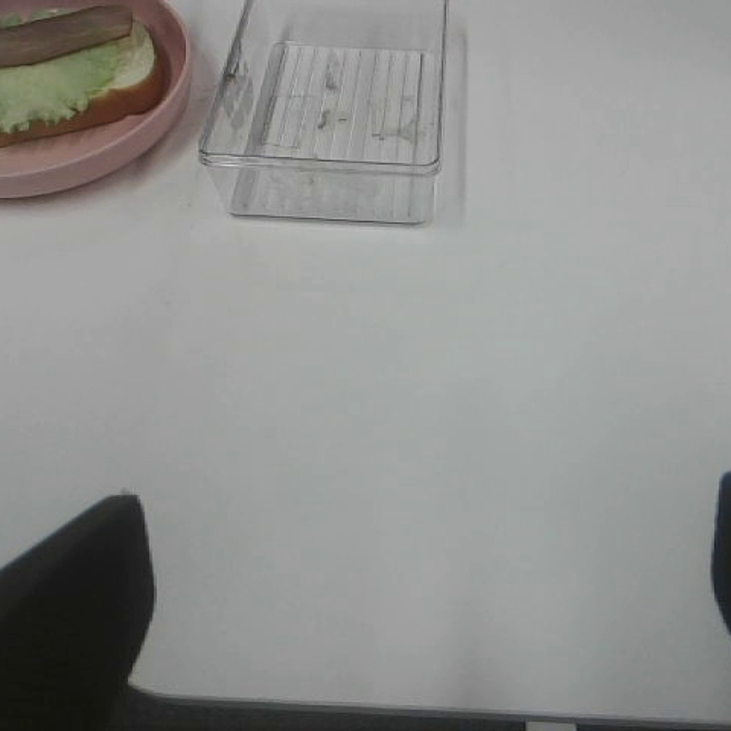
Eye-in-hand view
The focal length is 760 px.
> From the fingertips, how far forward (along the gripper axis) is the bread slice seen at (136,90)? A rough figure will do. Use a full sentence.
The forward distance from the fingertips along the approach axis to the bread slice seen at (136,90) is 41 centimetres.
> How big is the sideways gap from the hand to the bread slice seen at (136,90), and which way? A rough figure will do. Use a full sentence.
The left-right offset of the bread slice seen at (136,90) with respect to the end effector is 17 centimetres to the left.
